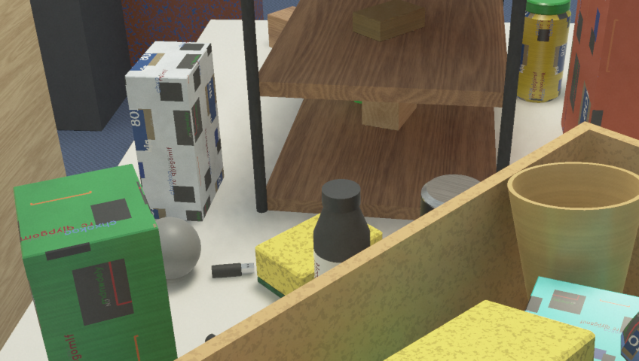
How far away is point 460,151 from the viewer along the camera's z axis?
36.45 inches

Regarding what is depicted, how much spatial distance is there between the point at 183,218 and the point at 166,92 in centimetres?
14.1

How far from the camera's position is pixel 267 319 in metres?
0.446

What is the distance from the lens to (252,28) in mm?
754

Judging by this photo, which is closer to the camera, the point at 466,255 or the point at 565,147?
the point at 466,255

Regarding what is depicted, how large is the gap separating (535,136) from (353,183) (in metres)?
0.421

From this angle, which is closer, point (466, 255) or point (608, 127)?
point (466, 255)

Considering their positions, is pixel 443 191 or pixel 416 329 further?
pixel 443 191

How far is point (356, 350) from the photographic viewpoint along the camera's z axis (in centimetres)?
51.5

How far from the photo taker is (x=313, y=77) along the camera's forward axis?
0.791 metres

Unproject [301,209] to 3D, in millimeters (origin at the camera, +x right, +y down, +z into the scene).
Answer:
(-19, 30, 851)

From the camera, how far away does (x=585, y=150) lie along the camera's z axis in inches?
25.07

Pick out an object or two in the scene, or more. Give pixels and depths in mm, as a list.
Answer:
- plug (232, 270): 753 mm
- jar (543, 50): 1023 mm

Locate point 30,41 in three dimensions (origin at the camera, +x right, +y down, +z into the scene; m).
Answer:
(-0.497, -0.239, 1.414)

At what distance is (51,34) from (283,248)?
191.5 cm

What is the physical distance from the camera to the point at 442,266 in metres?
0.552

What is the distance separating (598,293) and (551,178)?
0.351 ft

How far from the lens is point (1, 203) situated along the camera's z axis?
1327 mm
